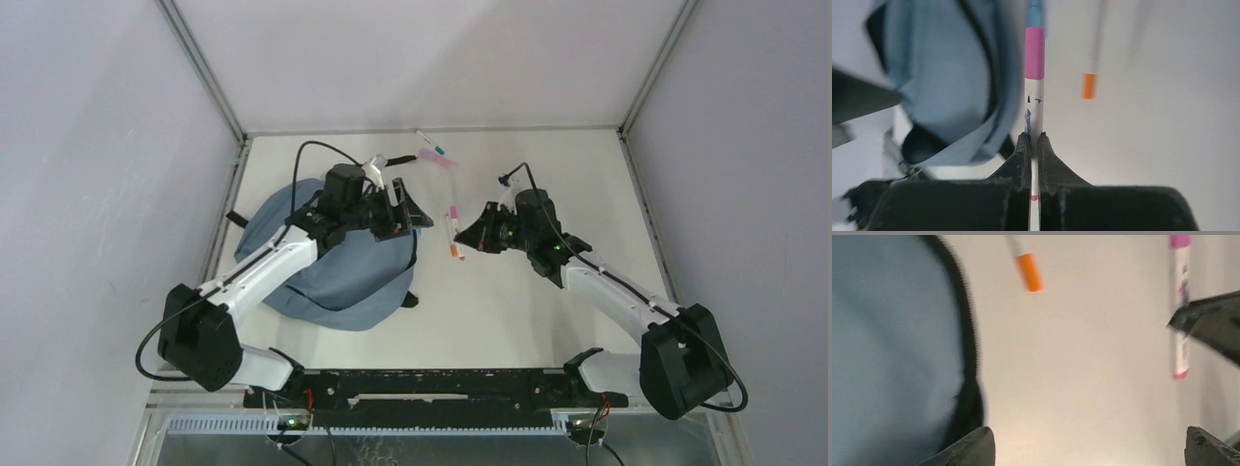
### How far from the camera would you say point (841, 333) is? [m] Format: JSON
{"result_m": 0.201}

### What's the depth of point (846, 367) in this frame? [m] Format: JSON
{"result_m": 0.209}

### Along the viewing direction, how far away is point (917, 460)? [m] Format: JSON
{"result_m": 0.255}

